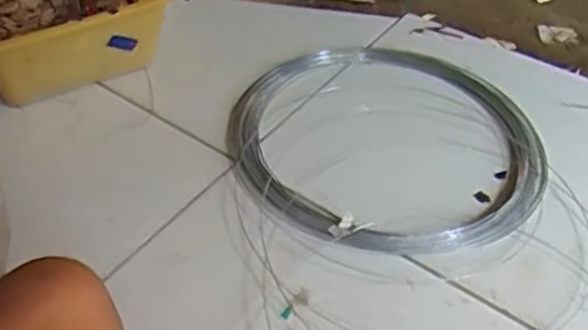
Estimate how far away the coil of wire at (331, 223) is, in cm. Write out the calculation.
Opposite edges: (228, 123), (548, 178)
Actual span ~ 36.9 cm
Span in pixels = sqrt((548 - 228)**2 + (178 - 123)**2) = 325 px
Focal length ~ 700 px
Depth = focal length * actual span / span in pixels = 700 * 36.9 / 325 = 79.5 cm
